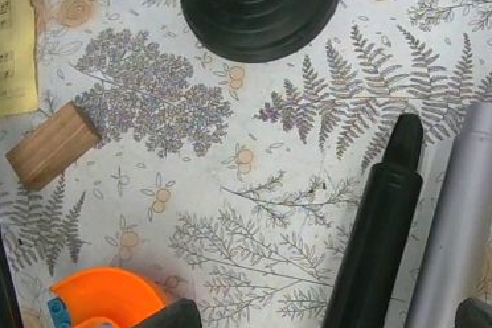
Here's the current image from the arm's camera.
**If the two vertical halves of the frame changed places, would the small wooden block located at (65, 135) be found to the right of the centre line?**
yes

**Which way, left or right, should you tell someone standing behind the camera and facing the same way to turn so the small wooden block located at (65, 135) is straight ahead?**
left

